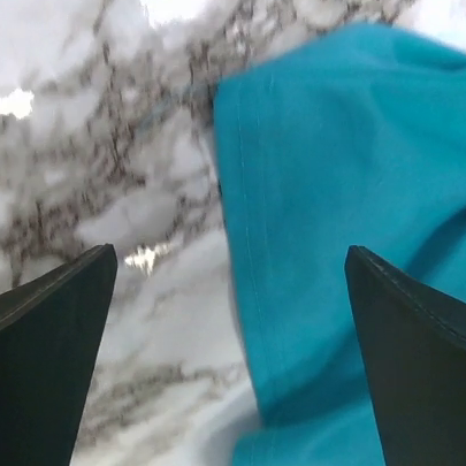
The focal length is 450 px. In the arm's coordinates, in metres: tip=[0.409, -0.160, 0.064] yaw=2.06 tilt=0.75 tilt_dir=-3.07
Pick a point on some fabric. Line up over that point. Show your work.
Fabric: at (390, 143)
Where the gripper would land: (196, 224)
Error right in the picture ≈ 0.084 m
Error up in the picture ≈ 0.032 m
Picture right, in the arm's axes = (cos(yaw), sin(yaw)) = (cos(2.06), sin(2.06)) = (-0.470, 0.883)
Picture up, in the arm's axes = (-sin(yaw), cos(yaw)) = (-0.883, -0.470)
Move = error right × picture right + error up × picture up = 0.084 × (-0.470, 0.883) + 0.032 × (-0.883, -0.470) = (-0.068, 0.059) m
New position = tip + move = (0.409, -0.160) + (-0.068, 0.059) = (0.341, -0.101) m
Distance to move = √((-0.068)² + 0.059²) = 0.090 m
Lined up before the move (within 0.02 m)? 0.090 ≥ 0.02, so no
